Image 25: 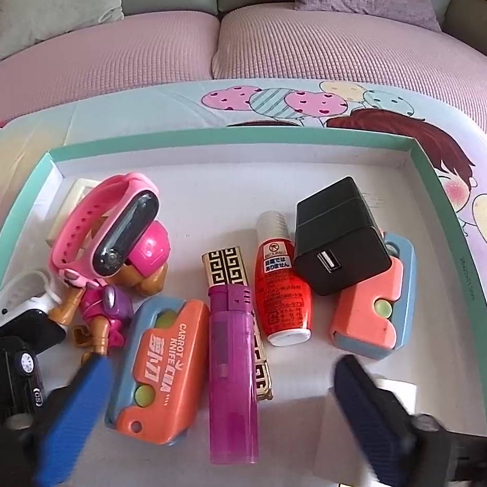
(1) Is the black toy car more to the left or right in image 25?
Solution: left
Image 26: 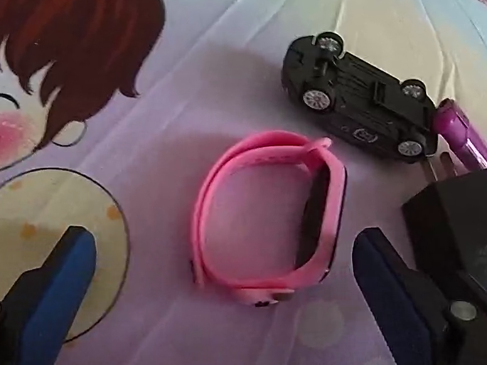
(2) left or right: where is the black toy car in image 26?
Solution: right
